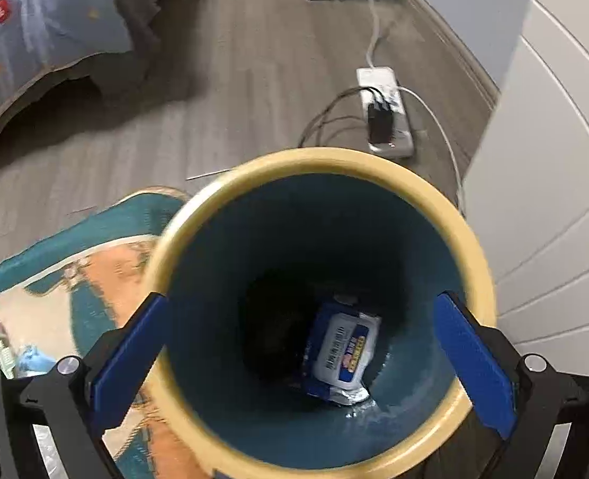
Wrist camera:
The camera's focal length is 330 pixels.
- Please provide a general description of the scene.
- A round, dark teal bin with a yellow rim stands open on the floor, and a blue and white labelled packet lies inside it. Two blue gripper fingers extend into view from the lower left and right. A power strip with cables lies behind the bin, and a multicoloured patterned surface is visible on the left.
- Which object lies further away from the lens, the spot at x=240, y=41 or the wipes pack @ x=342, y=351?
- the spot at x=240, y=41
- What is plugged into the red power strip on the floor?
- The power strip is white, not red; a black plug or adapter is attached to it.
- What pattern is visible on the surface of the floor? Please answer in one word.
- Woodgrain
